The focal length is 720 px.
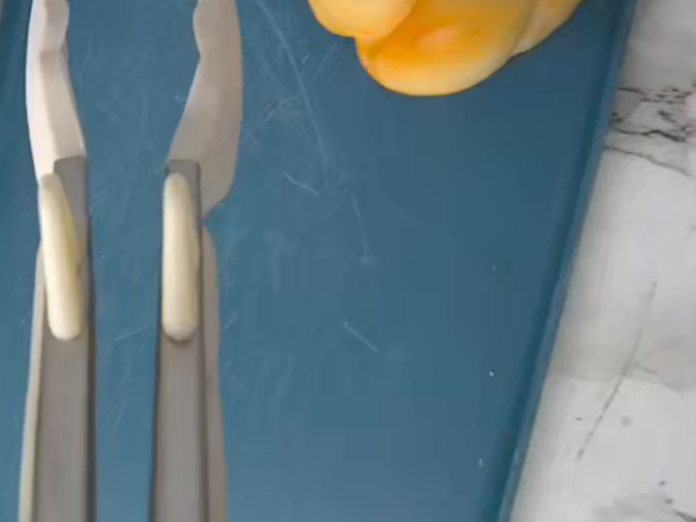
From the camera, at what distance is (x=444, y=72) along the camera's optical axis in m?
0.239

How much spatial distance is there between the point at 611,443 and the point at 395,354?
0.064m

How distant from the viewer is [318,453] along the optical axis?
0.271 m

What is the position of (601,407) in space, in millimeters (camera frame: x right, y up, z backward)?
(68, -39, -249)

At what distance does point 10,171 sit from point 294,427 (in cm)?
18.9

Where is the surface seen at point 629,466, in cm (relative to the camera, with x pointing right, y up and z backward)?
(7.4, -5.4, -24.6)

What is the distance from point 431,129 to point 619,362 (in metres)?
0.086

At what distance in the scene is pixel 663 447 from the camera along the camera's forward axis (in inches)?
9.60

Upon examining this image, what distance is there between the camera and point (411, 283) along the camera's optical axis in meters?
0.265

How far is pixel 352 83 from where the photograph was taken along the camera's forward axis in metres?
0.275

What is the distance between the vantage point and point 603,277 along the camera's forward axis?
25.1 centimetres

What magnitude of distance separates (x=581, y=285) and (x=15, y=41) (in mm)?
273

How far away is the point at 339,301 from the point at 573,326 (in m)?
0.071

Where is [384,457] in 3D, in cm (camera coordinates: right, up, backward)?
(0.9, -6.2, -26.3)

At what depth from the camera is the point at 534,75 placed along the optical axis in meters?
0.257

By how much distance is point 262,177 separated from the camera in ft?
0.932

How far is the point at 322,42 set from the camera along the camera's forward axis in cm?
28.0
